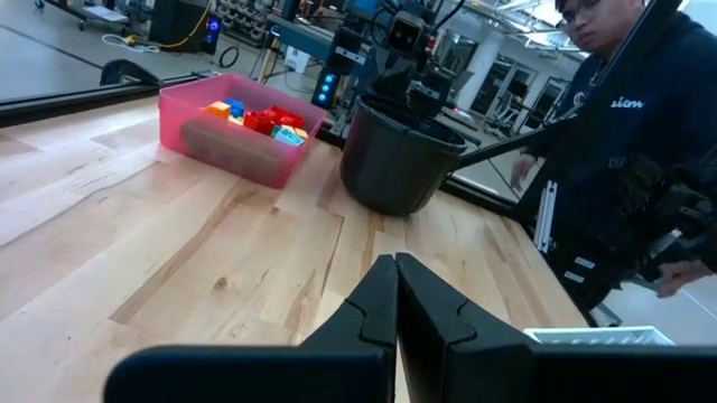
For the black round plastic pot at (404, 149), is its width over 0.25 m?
No

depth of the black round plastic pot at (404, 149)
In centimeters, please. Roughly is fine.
48 cm or so.

